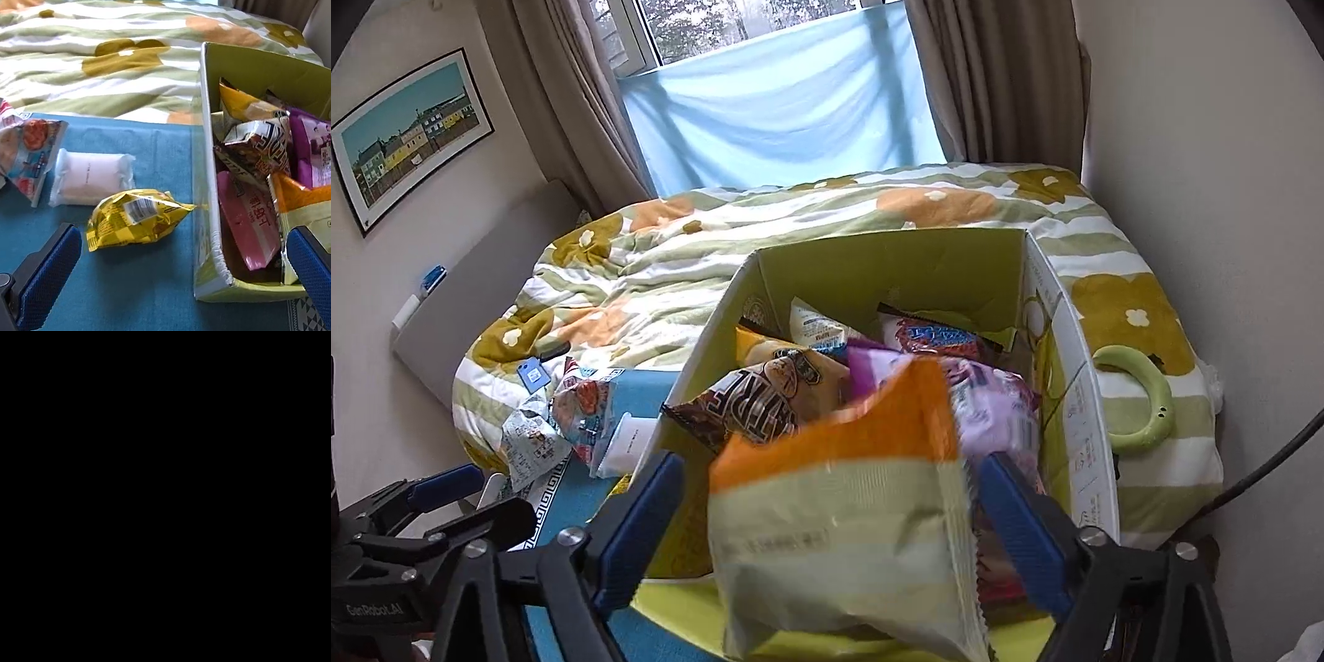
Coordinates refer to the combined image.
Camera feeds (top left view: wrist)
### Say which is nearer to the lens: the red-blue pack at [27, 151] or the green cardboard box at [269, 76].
It looks like the red-blue pack is nearer.

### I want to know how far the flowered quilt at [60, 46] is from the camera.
78 centimetres or so.

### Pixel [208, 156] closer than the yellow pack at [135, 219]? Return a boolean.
True

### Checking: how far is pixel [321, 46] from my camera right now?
Close to 99 centimetres.

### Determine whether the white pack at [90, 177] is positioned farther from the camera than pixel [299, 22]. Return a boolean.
False

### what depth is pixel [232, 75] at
Close to 34 centimetres.

